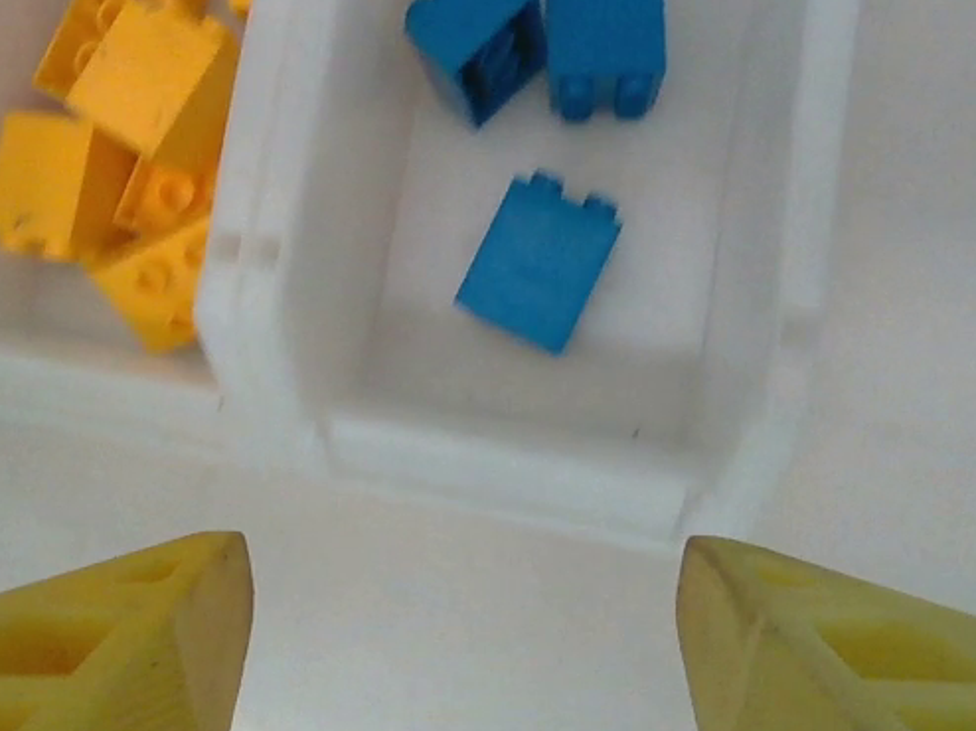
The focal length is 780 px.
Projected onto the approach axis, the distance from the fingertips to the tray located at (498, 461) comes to 8 cm.
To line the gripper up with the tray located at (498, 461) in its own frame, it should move 1 cm to the right and 5 cm down.
